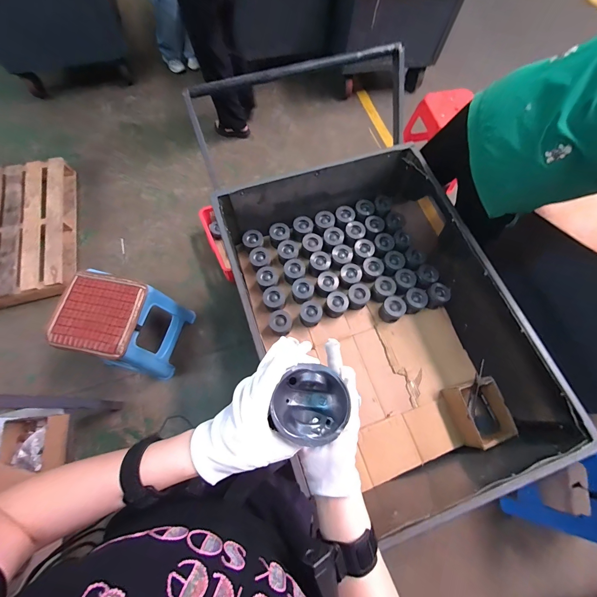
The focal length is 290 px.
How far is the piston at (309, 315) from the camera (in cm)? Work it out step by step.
Endpoints: (311, 300), (311, 327)
Actual size: about 10.7 cm
Apparent size = 327 - 300 = 27 px
Distance = focal length * actual size / apparent size = 290 * 10.7 / 27 = 114.9 cm
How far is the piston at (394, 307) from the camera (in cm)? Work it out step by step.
Endpoints: (379, 309), (407, 309)
Actual size: about 11.1 cm
Apparent size = 407 - 379 = 28 px
Distance = focal length * actual size / apparent size = 290 * 11.1 / 28 = 115.0 cm
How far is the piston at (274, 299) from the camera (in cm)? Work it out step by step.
Endpoints: (274, 286), (274, 310)
Actual size: about 9.6 cm
Apparent size = 310 - 286 = 24 px
Distance = focal length * actual size / apparent size = 290 * 9.6 / 24 = 116.0 cm
